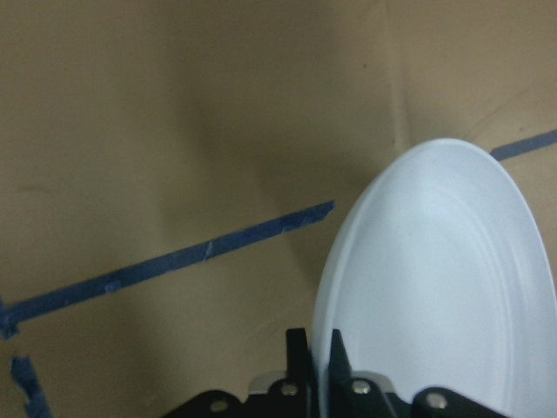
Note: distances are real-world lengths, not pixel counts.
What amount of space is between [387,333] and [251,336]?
85 millimetres

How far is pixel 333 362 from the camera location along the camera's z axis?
0.131 meters

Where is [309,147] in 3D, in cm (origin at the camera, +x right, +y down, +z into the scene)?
(1.7, -3.7, 23.8)

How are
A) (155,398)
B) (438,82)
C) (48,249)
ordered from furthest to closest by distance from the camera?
(438,82), (155,398), (48,249)

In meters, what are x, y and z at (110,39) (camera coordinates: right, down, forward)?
(-0.082, -0.083, 0.195)

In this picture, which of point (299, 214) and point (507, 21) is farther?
point (507, 21)

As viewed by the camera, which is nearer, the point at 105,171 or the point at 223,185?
the point at 105,171

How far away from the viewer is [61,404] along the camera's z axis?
0.213 meters

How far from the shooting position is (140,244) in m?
0.215

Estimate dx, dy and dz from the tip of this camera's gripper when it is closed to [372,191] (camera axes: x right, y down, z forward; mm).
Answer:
(30, -66, 26)

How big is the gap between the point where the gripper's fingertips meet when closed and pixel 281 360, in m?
0.103

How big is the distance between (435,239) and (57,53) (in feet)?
0.687

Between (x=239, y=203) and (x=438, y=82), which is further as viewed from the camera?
(x=438, y=82)

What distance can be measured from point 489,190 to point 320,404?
163 millimetres

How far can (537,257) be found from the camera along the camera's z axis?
0.803ft

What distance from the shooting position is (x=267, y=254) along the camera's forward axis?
0.240 meters

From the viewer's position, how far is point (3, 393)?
20.3cm

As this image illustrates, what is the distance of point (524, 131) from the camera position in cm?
29.4

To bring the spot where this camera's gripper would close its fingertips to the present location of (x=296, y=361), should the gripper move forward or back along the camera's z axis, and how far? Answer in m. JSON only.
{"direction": "back", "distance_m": 0.029}

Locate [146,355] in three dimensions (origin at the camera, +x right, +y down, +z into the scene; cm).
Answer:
(-7.5, 8.1, 22.5)

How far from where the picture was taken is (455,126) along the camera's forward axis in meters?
0.271

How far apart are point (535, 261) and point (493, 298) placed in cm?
3.5

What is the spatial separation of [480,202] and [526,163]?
0.356 feet

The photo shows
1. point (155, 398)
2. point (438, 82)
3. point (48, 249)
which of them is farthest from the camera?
point (438, 82)

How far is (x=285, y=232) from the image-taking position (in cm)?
24.2

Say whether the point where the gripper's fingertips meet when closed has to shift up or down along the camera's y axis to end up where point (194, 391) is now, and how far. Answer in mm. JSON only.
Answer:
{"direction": "down", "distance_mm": 50}

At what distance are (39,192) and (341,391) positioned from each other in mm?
167
